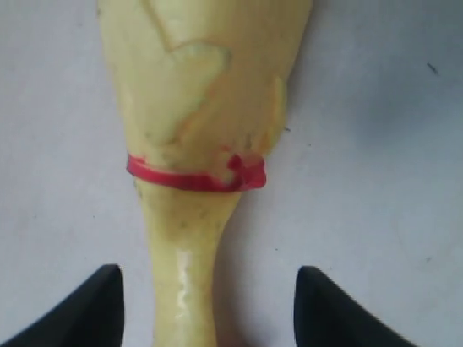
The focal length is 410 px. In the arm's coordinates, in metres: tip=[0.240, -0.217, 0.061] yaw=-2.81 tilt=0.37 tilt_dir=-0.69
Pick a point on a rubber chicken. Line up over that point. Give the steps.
Rubber chicken: pixel (200, 67)
Spot straight below the gripper: (239, 246)
Gap right in the image ≈ -0.003 m
Gap up in the image ≈ 0.065 m
Image right, in the arm's axes = (cos(yaw), sin(yaw)) = (cos(-2.81), sin(-2.81)) = (-0.946, -0.326)
Image up, in the arm's axes = (-sin(yaw), cos(yaw)) = (0.326, -0.946)
Move = gap right * image right + gap up * image up = -0.003 * (-0.946, -0.326) + 0.065 * (0.326, -0.946) = (0.024, -0.061) m
New position = tip + move = (0.240, -0.217) + (0.024, -0.061) = (0.264, -0.278) m
Distance to move = sqrt(0.024^2 + (-0.061)^2) = 0.066 m
Already lined up (within 0.02 m)? 0.066 >= 0.02, so no
